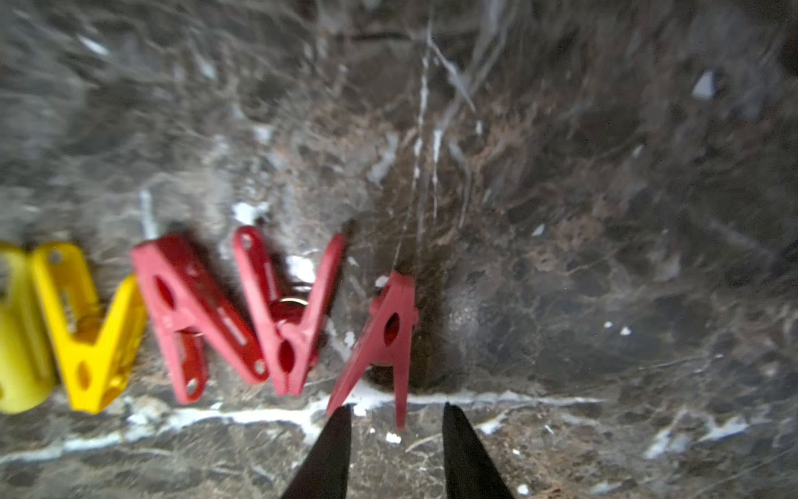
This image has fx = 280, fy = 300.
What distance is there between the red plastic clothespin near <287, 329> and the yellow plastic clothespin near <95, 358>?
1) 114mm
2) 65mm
2)
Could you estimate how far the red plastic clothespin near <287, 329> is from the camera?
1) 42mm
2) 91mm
2)
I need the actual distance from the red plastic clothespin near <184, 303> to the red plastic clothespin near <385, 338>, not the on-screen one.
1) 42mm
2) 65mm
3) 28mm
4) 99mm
2)
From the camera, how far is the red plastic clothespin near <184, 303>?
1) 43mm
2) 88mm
2)
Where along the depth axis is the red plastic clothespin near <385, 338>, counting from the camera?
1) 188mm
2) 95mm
2)
